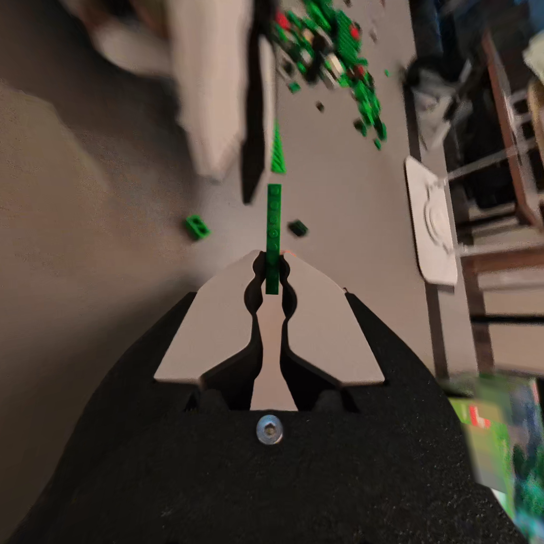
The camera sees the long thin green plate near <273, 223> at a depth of 132 millimetres.
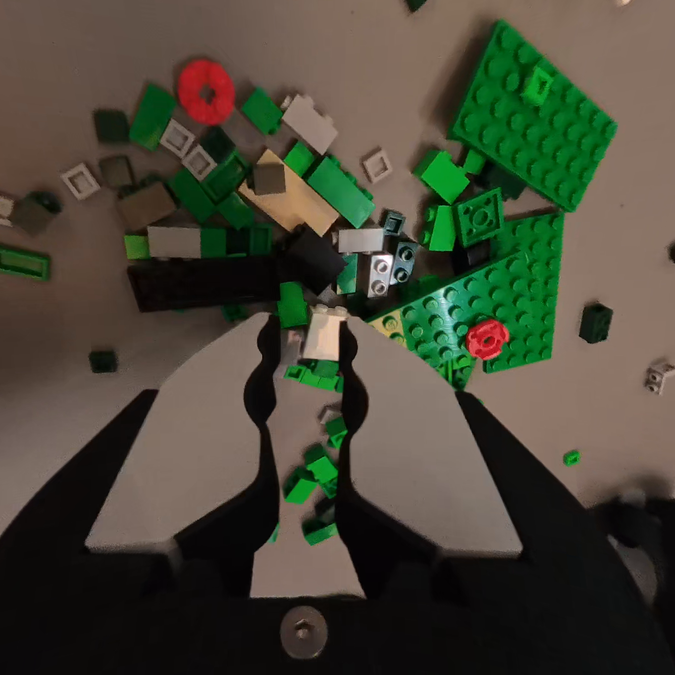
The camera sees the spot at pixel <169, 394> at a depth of 89 millimetres.
